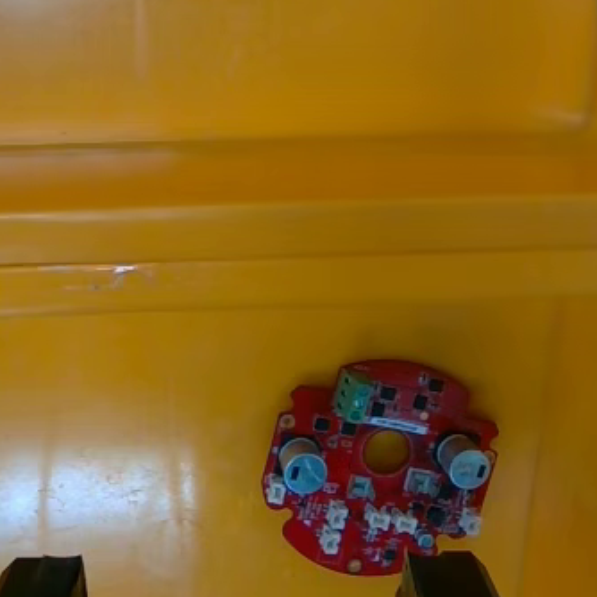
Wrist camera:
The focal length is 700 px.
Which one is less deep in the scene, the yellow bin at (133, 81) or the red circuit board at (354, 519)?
the yellow bin
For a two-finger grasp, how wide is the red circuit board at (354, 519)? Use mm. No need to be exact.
89 mm
